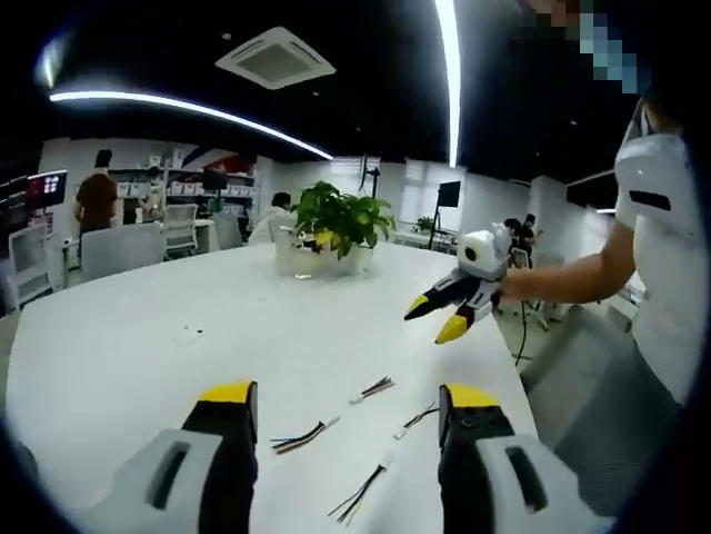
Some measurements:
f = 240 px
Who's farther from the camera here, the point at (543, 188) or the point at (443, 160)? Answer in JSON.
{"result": "point at (443, 160)"}
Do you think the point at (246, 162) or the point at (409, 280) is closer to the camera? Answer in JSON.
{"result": "point at (409, 280)"}
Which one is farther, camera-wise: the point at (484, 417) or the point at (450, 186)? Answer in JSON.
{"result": "point at (450, 186)"}
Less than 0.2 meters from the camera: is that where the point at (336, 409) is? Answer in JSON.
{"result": false}
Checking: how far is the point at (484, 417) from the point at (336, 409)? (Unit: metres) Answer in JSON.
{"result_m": 0.2}
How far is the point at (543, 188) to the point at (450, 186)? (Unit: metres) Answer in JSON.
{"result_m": 2.9}
